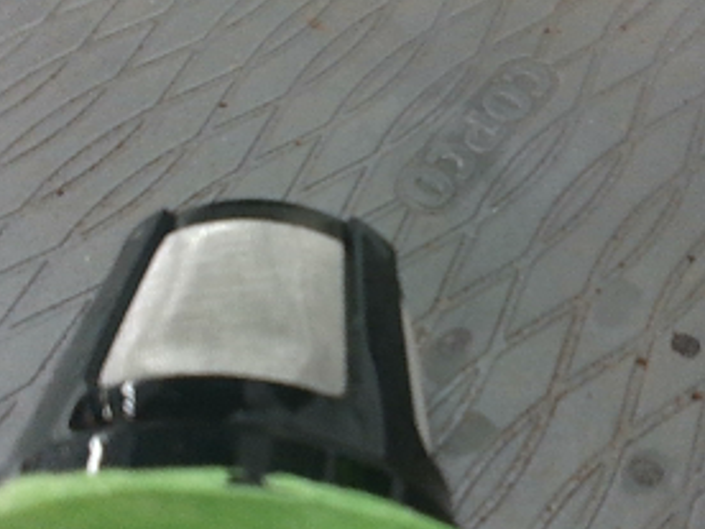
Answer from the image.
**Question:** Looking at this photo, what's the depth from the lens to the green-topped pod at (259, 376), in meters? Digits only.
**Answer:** 0.064

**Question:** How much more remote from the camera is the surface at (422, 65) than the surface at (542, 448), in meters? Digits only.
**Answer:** 0.035

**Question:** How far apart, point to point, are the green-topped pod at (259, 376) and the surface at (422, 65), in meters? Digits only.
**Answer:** 0.084

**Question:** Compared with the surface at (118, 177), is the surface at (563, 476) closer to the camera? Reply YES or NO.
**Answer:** YES.

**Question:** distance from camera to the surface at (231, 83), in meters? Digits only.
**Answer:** 0.135

